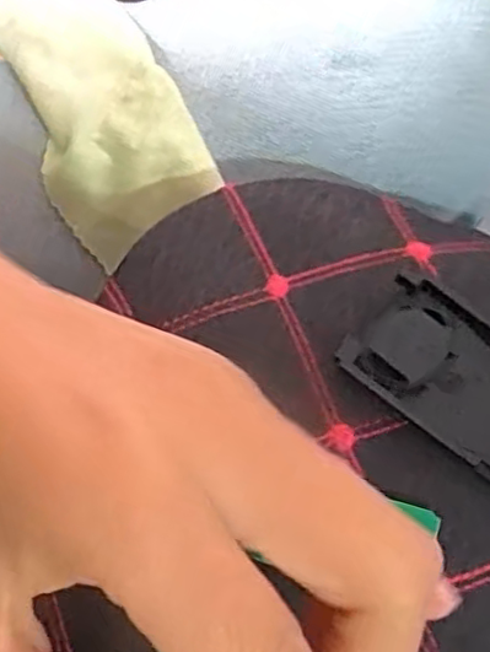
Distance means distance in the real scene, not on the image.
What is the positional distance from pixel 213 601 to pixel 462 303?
4.90 inches

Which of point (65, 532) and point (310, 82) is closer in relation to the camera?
point (65, 532)

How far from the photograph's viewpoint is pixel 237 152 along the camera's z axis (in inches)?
10.17

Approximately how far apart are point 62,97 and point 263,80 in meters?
0.064

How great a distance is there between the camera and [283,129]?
0.843 feet

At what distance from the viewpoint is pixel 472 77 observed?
25.4 cm

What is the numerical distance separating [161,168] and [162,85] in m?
0.025

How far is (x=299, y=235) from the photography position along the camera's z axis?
8.73 inches

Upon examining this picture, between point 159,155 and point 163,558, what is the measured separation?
0.568 ft

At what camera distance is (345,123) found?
25.7 centimetres

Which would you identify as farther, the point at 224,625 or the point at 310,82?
the point at 310,82

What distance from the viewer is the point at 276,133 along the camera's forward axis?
257 millimetres

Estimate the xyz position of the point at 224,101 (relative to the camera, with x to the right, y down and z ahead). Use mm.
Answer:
(-7, -71, 258)

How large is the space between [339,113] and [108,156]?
0.075 meters

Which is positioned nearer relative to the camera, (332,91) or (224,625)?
(224,625)

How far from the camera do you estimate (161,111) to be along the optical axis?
0.250m

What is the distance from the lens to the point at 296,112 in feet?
0.839

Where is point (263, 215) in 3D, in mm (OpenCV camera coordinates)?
(5, -31, 226)

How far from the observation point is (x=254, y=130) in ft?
0.846

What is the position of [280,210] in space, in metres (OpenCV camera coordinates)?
(0.010, -0.032, 0.228)

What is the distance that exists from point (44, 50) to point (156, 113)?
0.047 meters
